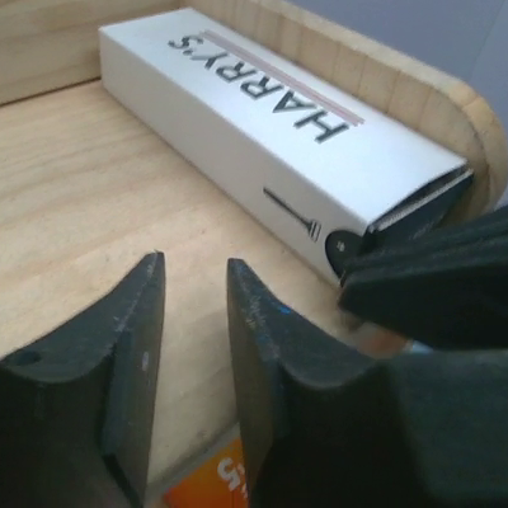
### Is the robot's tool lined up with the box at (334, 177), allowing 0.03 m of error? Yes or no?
no

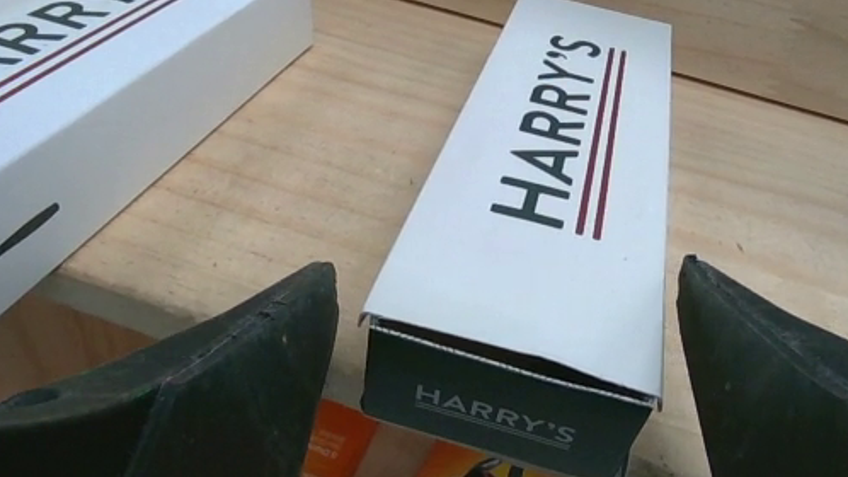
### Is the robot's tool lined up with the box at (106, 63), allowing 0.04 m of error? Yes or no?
no

